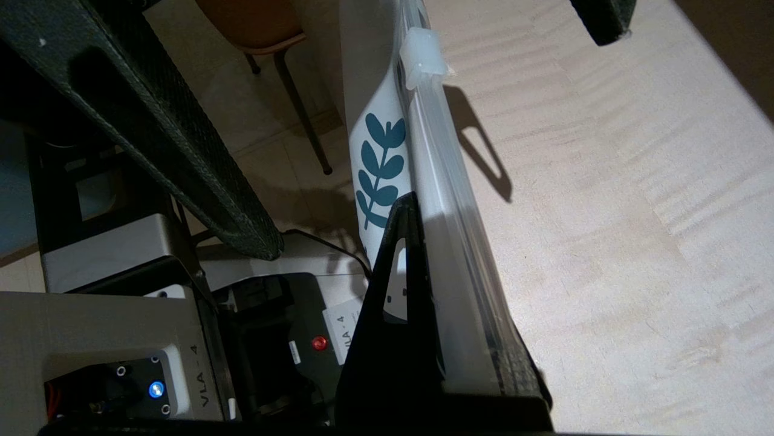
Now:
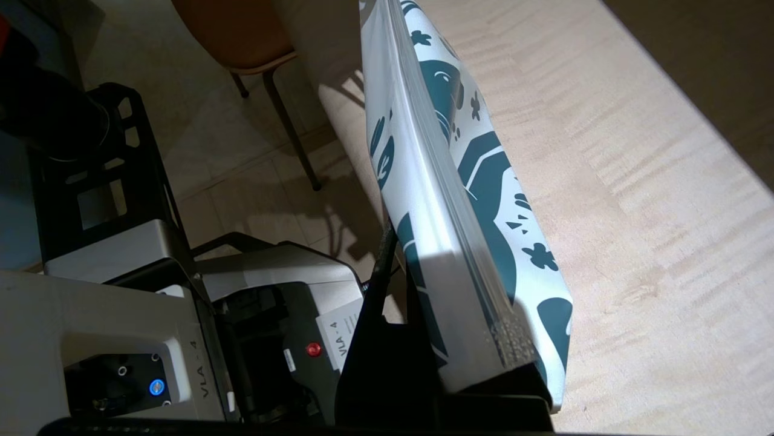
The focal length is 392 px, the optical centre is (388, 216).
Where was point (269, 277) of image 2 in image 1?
[276, 266]
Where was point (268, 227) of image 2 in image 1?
[277, 211]
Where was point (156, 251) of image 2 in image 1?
[157, 248]
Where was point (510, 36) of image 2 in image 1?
[557, 37]
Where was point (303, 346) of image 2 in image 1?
[309, 339]
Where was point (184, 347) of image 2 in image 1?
[183, 354]
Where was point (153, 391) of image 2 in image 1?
[153, 393]
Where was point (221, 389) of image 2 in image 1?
[222, 394]
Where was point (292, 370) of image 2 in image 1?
[297, 363]
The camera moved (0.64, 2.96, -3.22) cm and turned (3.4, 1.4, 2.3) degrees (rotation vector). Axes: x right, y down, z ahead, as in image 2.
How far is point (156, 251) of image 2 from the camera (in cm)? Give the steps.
Match in image 1: (157, 248)
Lens distortion: small
With the camera's turn undone = (157, 248) rotated by (-3.4, -1.4, -2.3) degrees = (144, 282)
Parallax in y = 282 - 251 = 31 px
Pixels from centre = 282 - 216 = 66 px
Depth = (focal length * move down - pixels from centre * move ahead) / parallax = (392 * 2.96 - 66 * (-3.22)) / 31 = (1160.32 - (-212.52)) / 31 = 1372.84 / 31 = 44.3 cm
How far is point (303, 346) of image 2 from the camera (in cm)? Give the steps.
Match in image 1: (309, 339)
Lens distortion: small
With the camera's turn undone = (309, 339) rotated by (-3.4, -1.4, -2.3) degrees = (303, 369)
Parallax in y = 369 - 346 = 23 px
Pixels from centre = 369 - 216 = 153 px
Depth = (focal length * move down - pixels from centre * move ahead) / parallax = (392 * 2.96 - 153 * (-3.22)) / 23 = (1160.32 - (-492.66)) / 23 = 1652.98 / 23 = 71.9 cm
